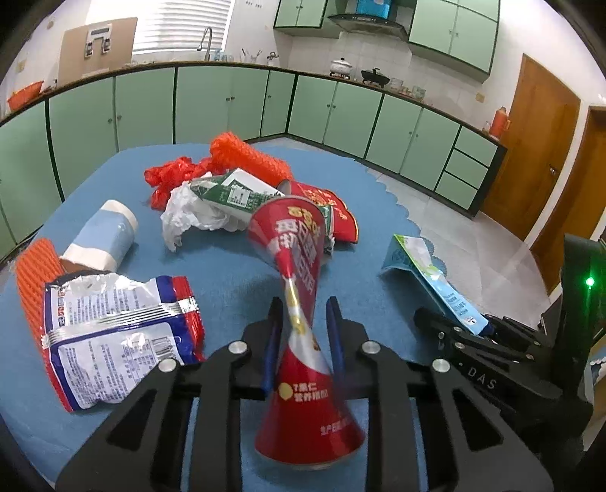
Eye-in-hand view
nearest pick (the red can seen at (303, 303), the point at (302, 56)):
The red can seen at (303, 303).
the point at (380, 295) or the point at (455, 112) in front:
The point at (380, 295).
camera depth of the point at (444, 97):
1.7 m.
